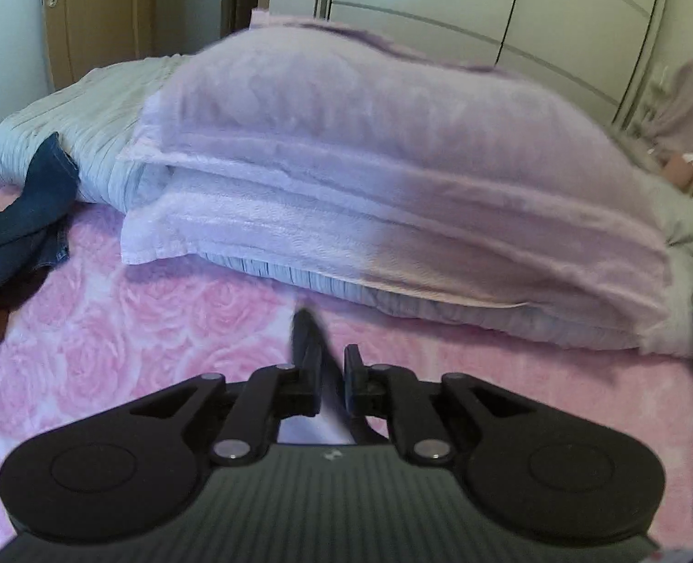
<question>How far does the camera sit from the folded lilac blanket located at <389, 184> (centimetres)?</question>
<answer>34.8 centimetres</answer>
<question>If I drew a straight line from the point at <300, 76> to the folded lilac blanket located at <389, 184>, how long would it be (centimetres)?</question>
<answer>15.6 centimetres</answer>
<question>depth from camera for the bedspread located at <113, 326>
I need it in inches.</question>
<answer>15.3 inches</answer>
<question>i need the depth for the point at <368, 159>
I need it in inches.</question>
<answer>13.4 inches</answer>
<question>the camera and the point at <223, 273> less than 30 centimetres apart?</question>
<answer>no</answer>
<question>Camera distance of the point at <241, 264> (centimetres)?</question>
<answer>45.3 centimetres</answer>
